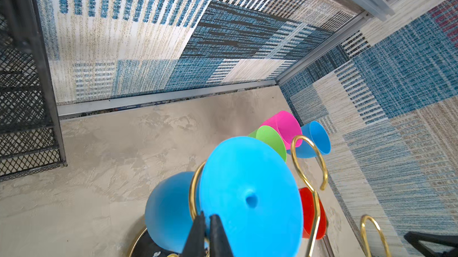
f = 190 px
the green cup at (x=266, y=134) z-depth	15.9 inches
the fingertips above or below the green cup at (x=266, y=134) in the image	below
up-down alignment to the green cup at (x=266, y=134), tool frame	4.8 inches down
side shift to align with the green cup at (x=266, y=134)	5.1 inches right
